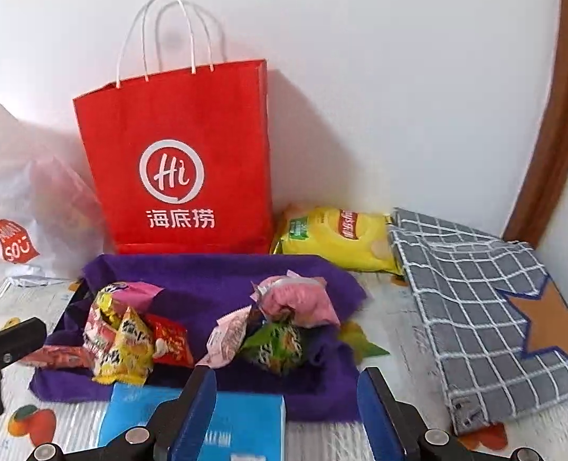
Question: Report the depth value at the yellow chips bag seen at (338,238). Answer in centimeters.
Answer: The depth is 45.1 centimeters.

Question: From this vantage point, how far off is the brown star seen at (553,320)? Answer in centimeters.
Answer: The depth is 32.7 centimeters.

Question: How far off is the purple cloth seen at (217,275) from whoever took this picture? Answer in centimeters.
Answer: Approximately 43.1 centimeters.

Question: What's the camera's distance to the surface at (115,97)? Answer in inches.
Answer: 12.4 inches, roughly.

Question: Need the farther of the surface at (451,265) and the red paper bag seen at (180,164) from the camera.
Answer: That's the surface at (451,265).

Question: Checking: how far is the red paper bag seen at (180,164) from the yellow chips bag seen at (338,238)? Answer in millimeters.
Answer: roughly 233 millimeters

